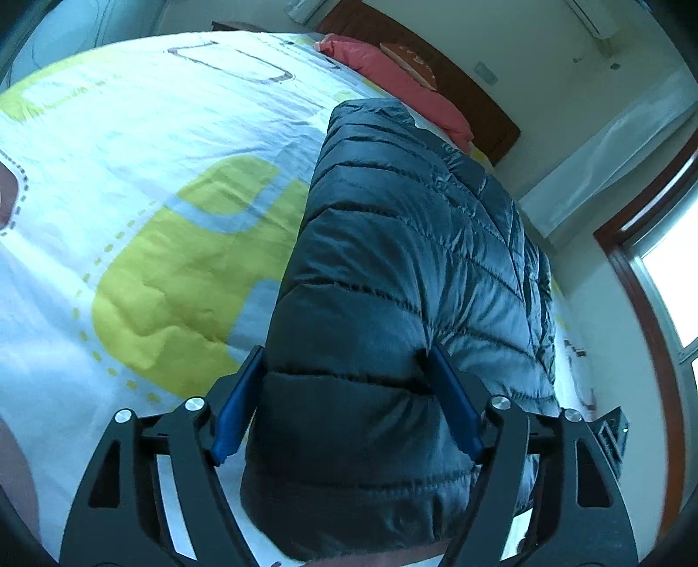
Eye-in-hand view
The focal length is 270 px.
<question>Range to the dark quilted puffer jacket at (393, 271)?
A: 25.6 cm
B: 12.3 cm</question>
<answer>B</answer>
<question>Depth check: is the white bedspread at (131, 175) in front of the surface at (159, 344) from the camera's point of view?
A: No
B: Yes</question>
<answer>A</answer>
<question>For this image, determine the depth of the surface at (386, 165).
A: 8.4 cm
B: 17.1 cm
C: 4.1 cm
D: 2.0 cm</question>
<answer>B</answer>
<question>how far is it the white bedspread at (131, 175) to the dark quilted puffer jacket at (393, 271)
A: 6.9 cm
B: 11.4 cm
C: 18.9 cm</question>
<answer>C</answer>
